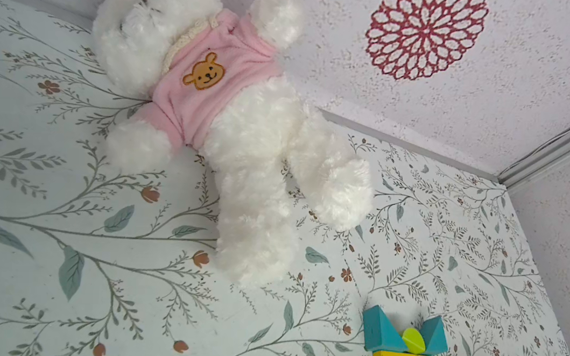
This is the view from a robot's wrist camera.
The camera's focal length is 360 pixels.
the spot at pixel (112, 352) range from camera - 12 inches
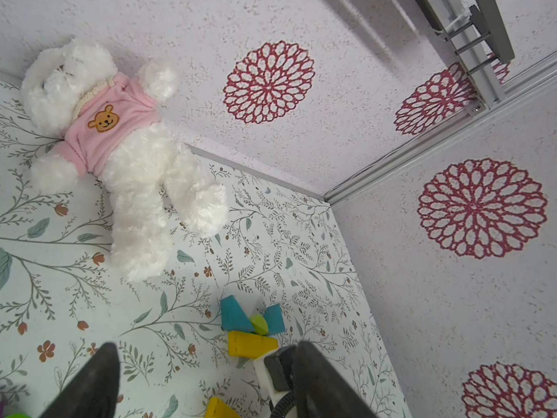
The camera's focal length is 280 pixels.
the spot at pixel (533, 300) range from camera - 26 inches
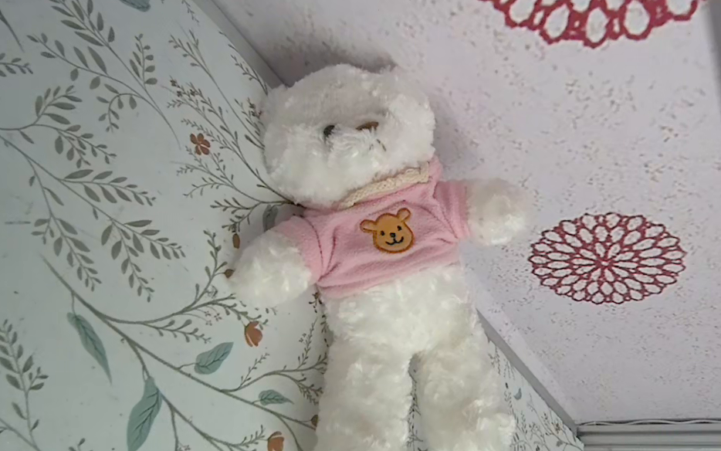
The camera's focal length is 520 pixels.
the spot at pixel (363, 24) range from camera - 16 inches
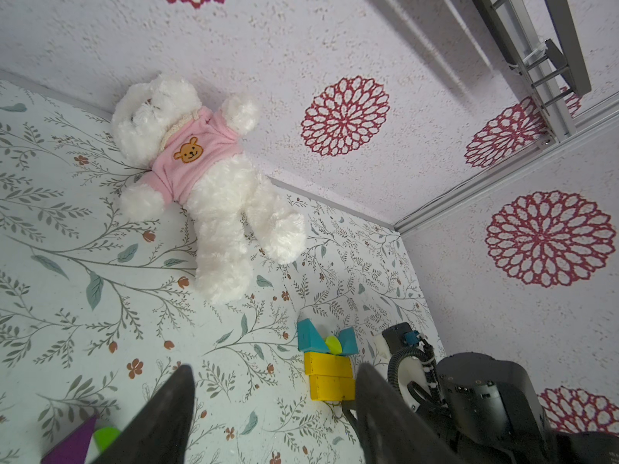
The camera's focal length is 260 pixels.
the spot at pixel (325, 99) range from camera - 18 inches
